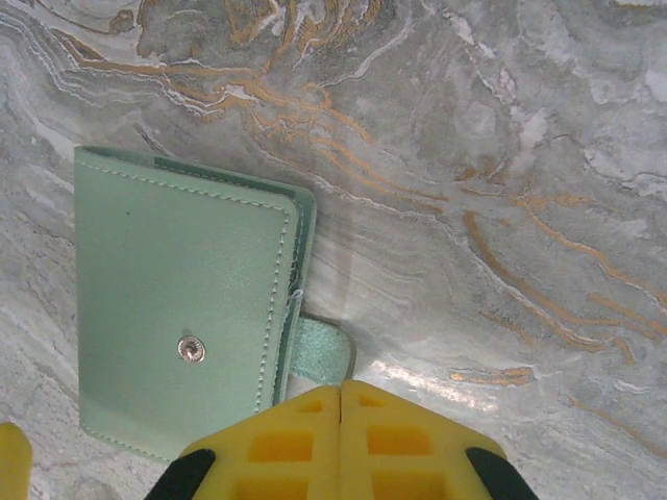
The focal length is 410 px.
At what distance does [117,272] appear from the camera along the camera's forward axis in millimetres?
126

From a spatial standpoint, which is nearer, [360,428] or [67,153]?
[360,428]

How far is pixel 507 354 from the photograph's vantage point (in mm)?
119

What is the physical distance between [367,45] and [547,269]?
79 millimetres

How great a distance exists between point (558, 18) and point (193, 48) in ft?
0.335

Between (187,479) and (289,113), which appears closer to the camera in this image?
(187,479)

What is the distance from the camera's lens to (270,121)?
123 millimetres

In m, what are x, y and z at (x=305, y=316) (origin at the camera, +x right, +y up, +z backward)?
(-0.010, -0.022, -0.134)

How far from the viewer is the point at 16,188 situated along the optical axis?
155mm

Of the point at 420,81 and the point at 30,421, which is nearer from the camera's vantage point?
the point at 420,81

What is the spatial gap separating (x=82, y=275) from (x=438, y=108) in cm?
12.1

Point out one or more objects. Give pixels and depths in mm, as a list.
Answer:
- card holder (183,313): 121 mm

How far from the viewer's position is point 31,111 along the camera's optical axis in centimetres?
14.5

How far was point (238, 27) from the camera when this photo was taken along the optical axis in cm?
12.0

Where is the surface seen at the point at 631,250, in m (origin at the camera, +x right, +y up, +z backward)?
(0.077, 0.000, -0.105)

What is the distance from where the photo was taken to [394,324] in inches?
4.98

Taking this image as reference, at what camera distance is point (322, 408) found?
7.9 cm

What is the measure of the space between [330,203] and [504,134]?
0.052 m
